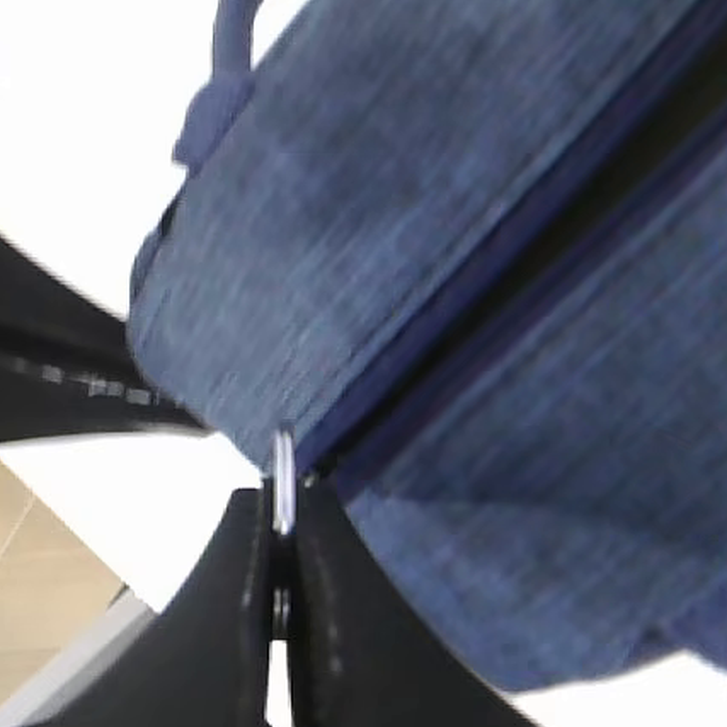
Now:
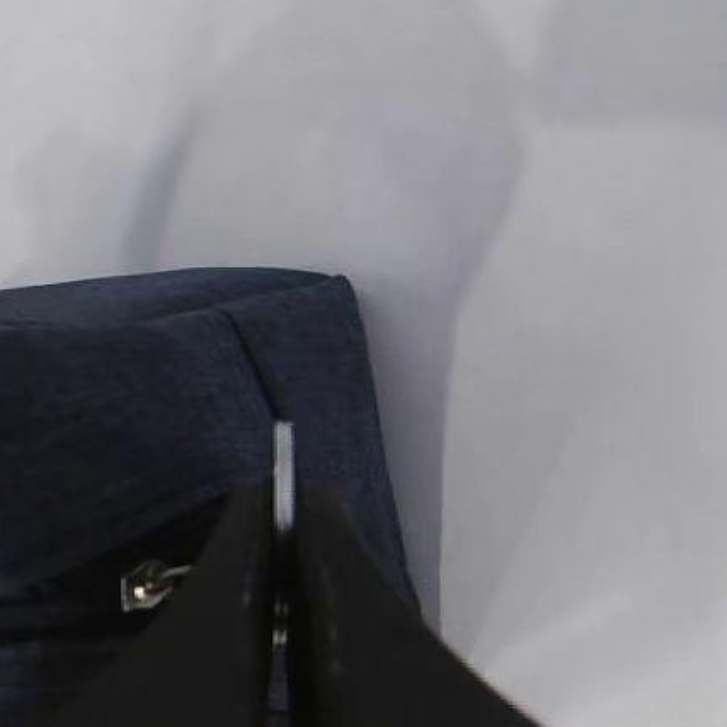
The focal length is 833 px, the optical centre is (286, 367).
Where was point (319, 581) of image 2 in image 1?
on the gripper
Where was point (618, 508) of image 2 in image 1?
out of view
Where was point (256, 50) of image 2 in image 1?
out of view
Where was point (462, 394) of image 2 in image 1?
out of view
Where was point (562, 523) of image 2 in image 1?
out of view
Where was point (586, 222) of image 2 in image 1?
out of view
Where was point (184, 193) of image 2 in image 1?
out of view
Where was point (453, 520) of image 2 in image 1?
out of view
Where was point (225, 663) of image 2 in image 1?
on the gripper
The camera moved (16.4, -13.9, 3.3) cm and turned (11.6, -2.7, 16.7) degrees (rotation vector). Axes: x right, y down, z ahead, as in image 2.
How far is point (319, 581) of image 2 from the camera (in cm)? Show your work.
In image 1: it moves with the camera, so can't triangulate
Depth by eye: about 9.0 cm
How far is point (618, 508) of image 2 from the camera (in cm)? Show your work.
In image 1: out of view, so can't triangulate
Depth by eye: about 23.0 cm
